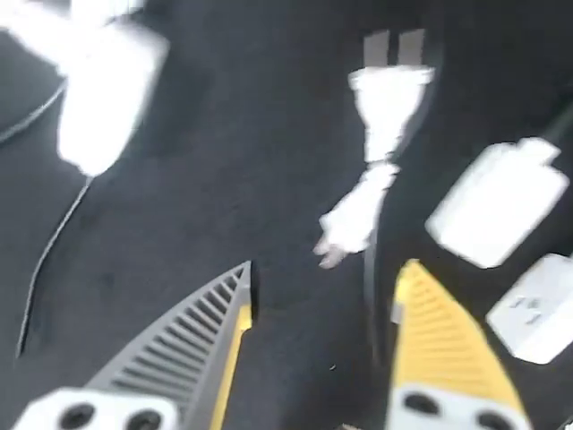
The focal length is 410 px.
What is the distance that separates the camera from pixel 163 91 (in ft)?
0.529

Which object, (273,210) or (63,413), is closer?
(63,413)

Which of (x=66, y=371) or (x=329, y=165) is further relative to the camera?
(x=66, y=371)

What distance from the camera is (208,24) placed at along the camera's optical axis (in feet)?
0.491

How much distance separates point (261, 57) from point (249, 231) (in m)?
0.078

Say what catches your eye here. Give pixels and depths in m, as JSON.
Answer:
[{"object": "white two-prong plug", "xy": [389, 90], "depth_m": 0.160}]

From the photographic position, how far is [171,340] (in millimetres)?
92

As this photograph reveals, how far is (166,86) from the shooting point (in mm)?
160

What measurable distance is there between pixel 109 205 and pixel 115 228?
1.2cm

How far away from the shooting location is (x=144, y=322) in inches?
8.64

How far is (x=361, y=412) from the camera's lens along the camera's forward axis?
25.4cm

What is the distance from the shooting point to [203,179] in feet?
0.588

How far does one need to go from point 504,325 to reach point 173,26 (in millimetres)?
206

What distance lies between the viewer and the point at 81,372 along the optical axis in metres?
0.238

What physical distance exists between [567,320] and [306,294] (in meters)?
0.120

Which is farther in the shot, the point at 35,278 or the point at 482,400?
the point at 35,278

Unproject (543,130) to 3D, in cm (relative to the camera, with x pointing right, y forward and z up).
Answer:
(11.0, 16.9, 3.3)

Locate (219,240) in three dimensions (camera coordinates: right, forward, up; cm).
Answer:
(-2.7, 19.4, -1.5)
